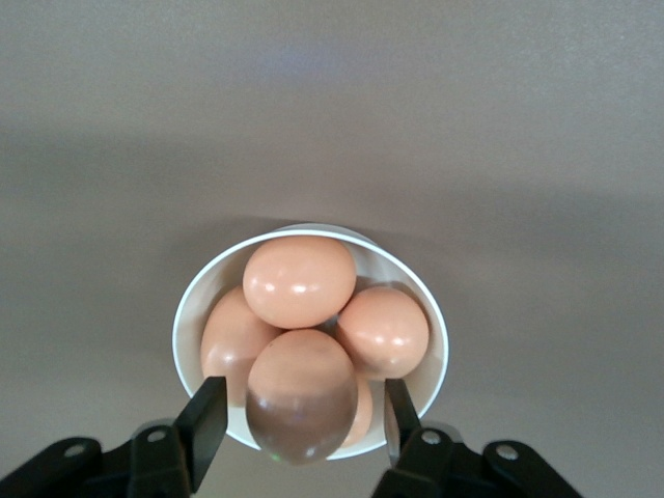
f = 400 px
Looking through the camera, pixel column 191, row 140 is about 0.186 m away.
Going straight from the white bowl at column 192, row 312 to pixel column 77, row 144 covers 0.098 m.
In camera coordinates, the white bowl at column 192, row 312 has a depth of 0.177 m.
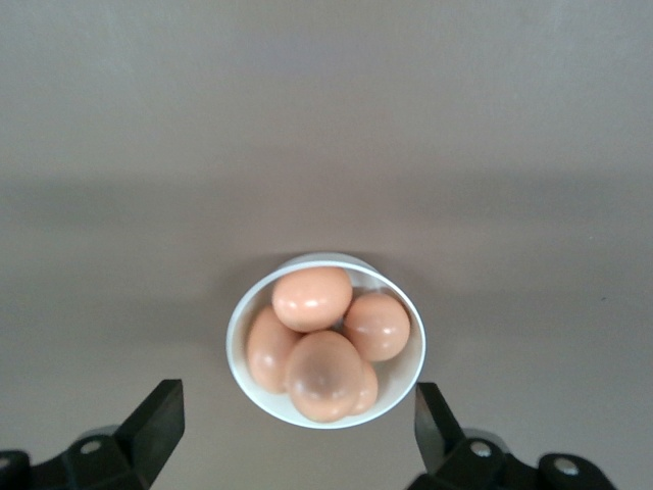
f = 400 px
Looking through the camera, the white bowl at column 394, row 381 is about 0.252 m away.
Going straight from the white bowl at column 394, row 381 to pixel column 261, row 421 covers 0.125 m.
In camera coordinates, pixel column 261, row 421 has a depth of 0.313 m.
